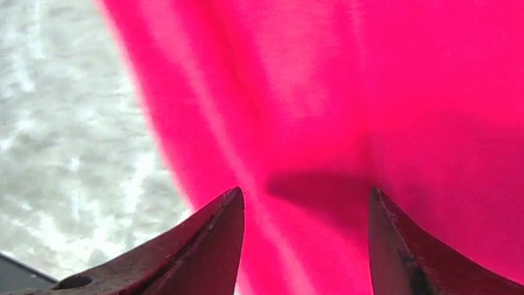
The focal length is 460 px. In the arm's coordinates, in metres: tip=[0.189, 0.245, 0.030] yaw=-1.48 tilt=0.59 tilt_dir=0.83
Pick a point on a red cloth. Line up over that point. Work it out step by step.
Red cloth: pixel (454, 39)
Where the gripper would land: (321, 181)
Gap right in the picture ≈ 0.039 m
Gap up in the picture ≈ 0.052 m
Picture right, in the arm's axes = (cos(yaw), sin(yaw)) = (cos(-1.48), sin(-1.48)) = (0.091, -0.996)
Picture up, in the arm's axes = (-sin(yaw), cos(yaw)) = (0.996, 0.091)
Move = gap right · picture right + gap up · picture up = 0.039 · (0.091, -0.996) + 0.052 · (0.996, 0.091) = (0.055, -0.034) m
Target = tip + move = (0.189, 0.245) + (0.055, -0.034) = (0.244, 0.211) m
Distance to move = √(0.055² + (-0.034)²) = 0.065 m
Lined up already (within 0.02 m)? 0.065 ≥ 0.02, so no
